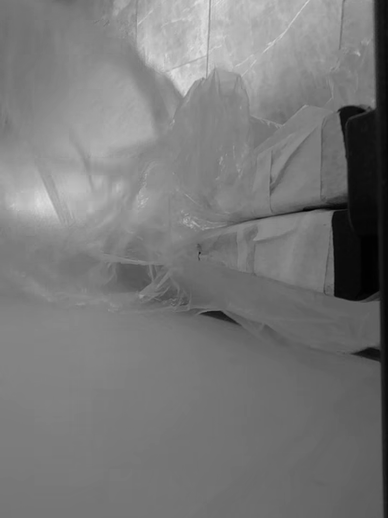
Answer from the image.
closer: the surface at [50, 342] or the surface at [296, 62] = The surface at [50, 342]
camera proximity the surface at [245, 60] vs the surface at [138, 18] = The surface at [245, 60]
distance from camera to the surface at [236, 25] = 972mm
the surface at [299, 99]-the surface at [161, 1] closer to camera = The surface at [299, 99]
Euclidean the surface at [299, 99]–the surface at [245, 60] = 221mm
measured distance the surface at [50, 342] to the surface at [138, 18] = 1212mm
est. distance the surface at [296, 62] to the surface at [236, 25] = 248mm
